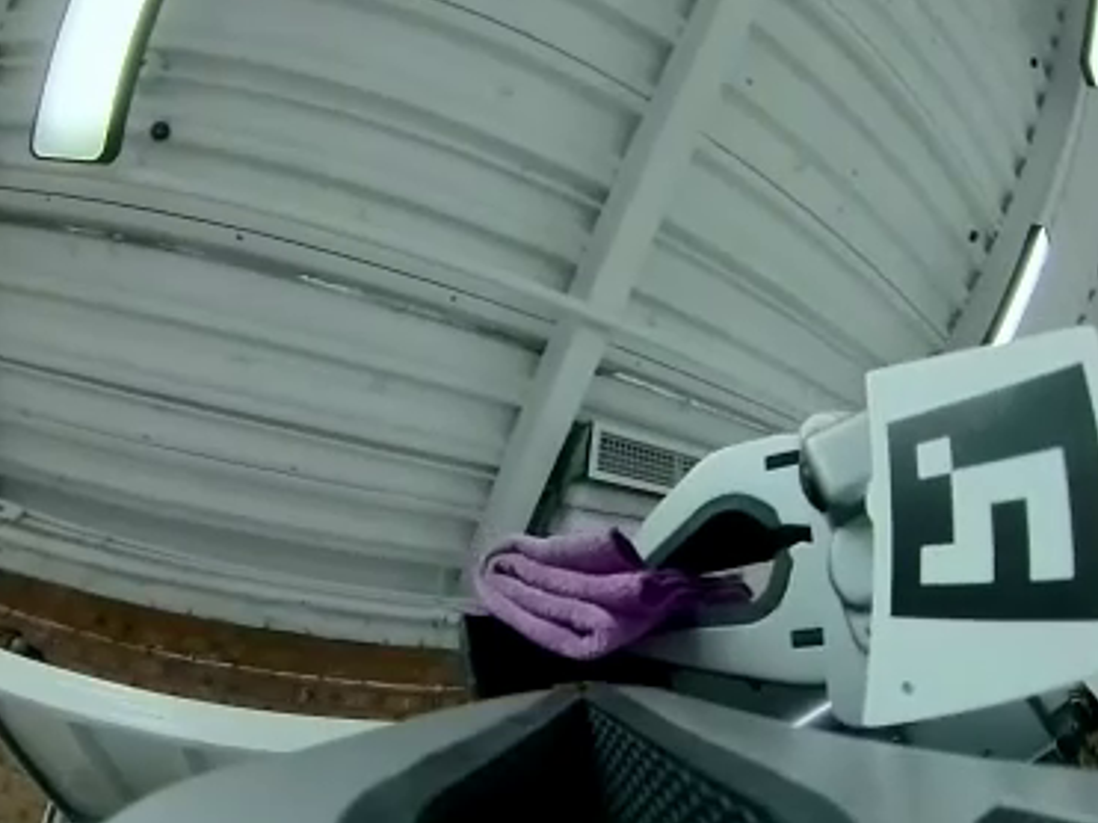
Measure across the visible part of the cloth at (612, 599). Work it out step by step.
True size ≈ 4.7 cm
Endpoints: (604, 529), (619, 652)
Apparent size = √((619 − 604)² + (652 − 529)²) = 124 px
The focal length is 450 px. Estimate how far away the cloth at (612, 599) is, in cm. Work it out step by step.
Depth = focal length × true size / apparent size = 450 × 4.7 / 124 = 17.1 cm
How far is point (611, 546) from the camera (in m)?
0.172
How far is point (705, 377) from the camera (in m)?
1.569
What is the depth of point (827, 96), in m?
1.134
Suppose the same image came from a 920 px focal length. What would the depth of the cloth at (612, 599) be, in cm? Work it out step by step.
Depth = focal length × true size / apparent size = 920 × 4.7 / 124 = 34.9 cm
